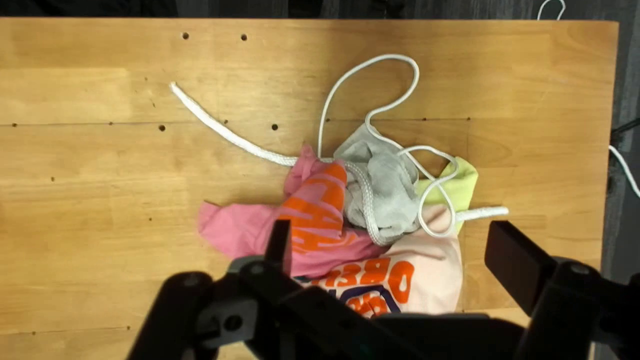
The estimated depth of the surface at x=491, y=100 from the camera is fifty-five centimetres.
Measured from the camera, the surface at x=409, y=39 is fifty-three centimetres away.
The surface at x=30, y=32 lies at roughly forty-nine centimetres from the camera.
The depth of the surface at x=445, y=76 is fifty-four centimetres.
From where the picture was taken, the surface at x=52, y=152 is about fifty-one centimetres away.
